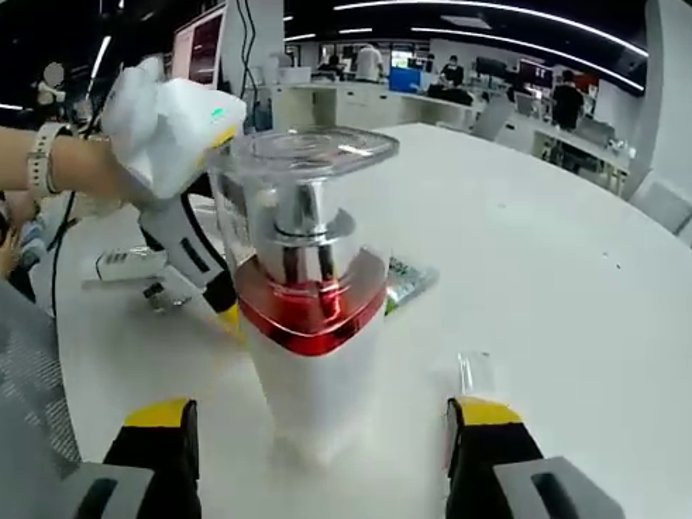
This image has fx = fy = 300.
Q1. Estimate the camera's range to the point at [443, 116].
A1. Roughly 261.4 cm.

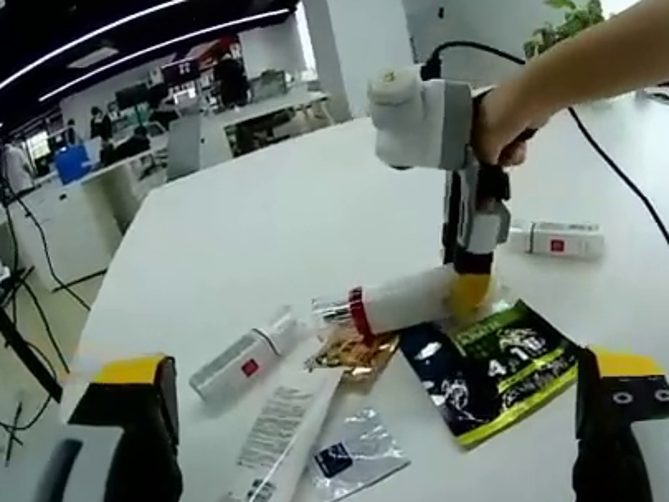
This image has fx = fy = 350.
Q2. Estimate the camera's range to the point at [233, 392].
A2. Roughly 28.2 cm.

